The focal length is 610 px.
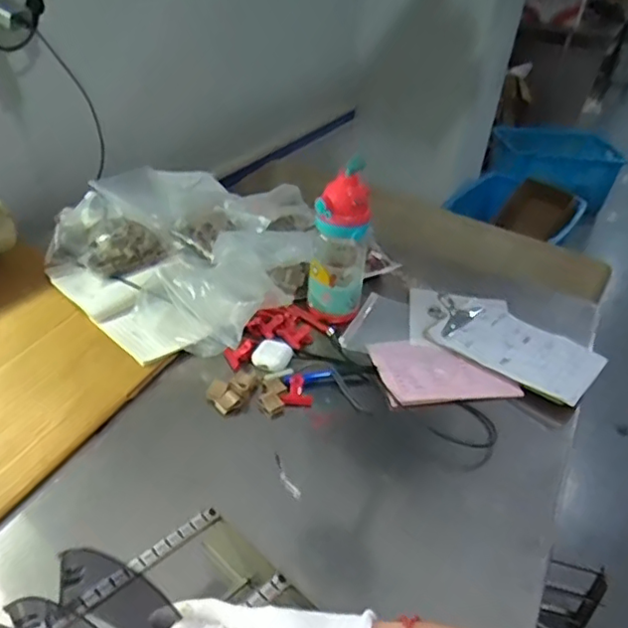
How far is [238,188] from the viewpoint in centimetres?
193.8

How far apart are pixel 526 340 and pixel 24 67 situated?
3.095ft

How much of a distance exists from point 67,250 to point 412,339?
0.504 m

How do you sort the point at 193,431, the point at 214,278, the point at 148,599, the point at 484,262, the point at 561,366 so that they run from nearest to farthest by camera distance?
the point at 148,599 → the point at 193,431 → the point at 561,366 → the point at 214,278 → the point at 484,262

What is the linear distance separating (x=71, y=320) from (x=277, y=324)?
0.264 metres

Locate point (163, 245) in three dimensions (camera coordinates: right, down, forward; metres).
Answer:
(-0.219, -0.099, 0.893)

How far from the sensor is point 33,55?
105.5 cm

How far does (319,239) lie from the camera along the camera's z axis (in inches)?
31.82

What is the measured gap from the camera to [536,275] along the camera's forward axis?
1.595 m

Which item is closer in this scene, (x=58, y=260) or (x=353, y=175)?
(x=353, y=175)

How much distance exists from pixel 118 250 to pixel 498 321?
55.1 cm

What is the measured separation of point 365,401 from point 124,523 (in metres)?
0.298

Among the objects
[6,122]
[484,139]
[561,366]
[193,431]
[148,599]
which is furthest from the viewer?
[484,139]

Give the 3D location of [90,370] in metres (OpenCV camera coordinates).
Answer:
(-0.263, 0.066, 0.722)

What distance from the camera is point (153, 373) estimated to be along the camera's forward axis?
731 mm

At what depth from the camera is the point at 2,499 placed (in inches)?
22.69

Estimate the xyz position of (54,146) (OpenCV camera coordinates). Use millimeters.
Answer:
(-486, -313, 1146)

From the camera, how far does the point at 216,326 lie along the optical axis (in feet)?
2.556

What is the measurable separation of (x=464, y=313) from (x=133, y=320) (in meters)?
0.457

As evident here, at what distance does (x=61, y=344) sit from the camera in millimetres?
749

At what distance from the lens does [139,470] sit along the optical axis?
65.6 cm

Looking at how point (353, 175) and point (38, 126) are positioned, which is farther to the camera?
point (38, 126)

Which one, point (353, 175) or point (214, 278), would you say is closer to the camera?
point (353, 175)
